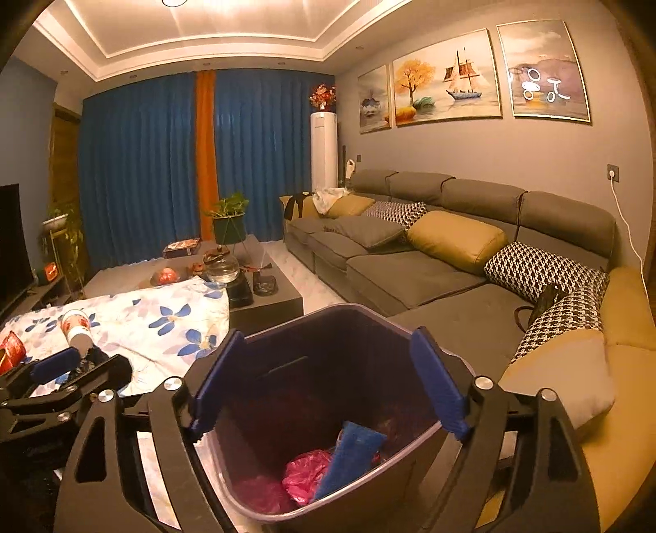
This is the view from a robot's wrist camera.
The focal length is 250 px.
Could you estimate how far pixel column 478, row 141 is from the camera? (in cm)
Somewhere near 148 cm.
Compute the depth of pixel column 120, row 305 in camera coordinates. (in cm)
The depth is 45 cm.
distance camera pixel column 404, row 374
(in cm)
Approximately 27 cm.
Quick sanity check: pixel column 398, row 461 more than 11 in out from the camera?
No.
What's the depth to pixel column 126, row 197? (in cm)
238 cm, roughly.
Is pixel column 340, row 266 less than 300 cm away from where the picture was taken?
Yes.
